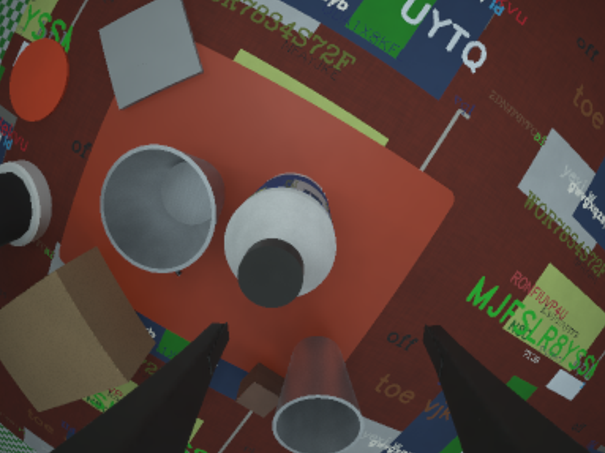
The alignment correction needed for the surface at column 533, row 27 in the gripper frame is 20 cm to the right and 20 cm up.
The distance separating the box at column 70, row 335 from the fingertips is 26 cm.
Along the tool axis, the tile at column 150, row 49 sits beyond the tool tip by 17 cm.
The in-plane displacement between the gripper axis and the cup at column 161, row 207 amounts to 15 cm to the left and 2 cm up.
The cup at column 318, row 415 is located 20 cm from the end effector's fingertips.
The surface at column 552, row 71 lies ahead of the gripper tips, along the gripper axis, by 19 cm.
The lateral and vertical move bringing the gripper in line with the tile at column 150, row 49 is 15 cm to the left and 16 cm up.
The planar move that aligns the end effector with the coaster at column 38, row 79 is 29 cm to the left and 16 cm up.
